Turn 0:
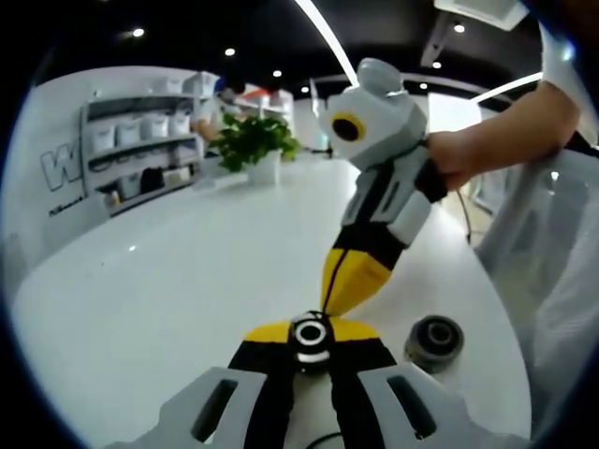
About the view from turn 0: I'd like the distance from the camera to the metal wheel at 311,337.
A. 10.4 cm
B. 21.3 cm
A. 10.4 cm
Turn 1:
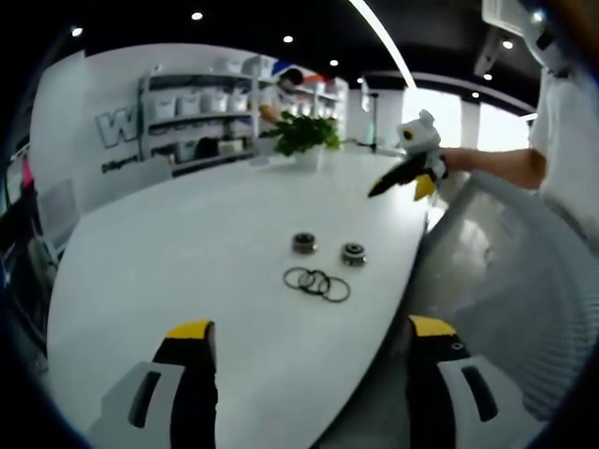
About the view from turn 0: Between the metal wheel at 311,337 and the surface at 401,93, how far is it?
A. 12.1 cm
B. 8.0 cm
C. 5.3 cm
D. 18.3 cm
D. 18.3 cm
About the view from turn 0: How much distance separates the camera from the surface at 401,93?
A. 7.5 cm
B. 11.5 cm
B. 11.5 cm
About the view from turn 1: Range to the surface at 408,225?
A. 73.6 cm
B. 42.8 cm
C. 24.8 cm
B. 42.8 cm
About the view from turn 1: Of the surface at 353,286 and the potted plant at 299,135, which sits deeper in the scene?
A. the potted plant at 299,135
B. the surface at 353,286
A. the potted plant at 299,135
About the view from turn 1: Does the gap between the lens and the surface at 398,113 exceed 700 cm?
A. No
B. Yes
A. No
